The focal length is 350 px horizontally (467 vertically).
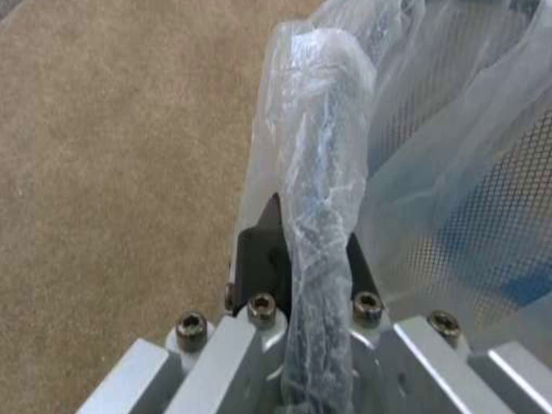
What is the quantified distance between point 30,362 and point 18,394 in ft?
0.071

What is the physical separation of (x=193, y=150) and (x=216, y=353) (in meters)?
0.417

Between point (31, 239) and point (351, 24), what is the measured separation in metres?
0.368

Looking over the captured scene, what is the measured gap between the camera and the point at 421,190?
0.667ft

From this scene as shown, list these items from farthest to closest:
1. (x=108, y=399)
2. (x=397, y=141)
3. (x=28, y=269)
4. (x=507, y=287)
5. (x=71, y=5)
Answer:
(x=71, y=5) > (x=28, y=269) > (x=507, y=287) > (x=397, y=141) > (x=108, y=399)

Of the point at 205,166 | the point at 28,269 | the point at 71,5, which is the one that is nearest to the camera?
the point at 28,269

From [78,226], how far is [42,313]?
8.0 centimetres

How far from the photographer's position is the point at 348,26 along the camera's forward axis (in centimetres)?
13.5

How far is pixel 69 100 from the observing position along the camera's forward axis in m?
0.446

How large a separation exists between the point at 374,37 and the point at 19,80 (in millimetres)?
476

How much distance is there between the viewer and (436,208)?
8.26 inches

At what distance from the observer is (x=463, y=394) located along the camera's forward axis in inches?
2.77

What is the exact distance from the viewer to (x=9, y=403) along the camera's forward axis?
28.6cm

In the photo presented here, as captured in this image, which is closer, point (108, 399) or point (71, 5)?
point (108, 399)

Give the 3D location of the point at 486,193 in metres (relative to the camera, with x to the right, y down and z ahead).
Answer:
(0.118, -0.005, 0.202)

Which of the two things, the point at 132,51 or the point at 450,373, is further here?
the point at 132,51

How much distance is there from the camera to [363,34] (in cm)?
13.5

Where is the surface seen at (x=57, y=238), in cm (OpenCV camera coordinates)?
(-23.4, 2.6, 36.3)

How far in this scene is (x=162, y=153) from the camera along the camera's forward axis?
1.498 feet

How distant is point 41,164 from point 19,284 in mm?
115

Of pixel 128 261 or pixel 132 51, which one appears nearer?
pixel 128 261

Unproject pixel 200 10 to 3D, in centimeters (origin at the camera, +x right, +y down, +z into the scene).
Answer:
(-13.2, -25.8, 61.9)

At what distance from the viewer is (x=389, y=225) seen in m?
0.213
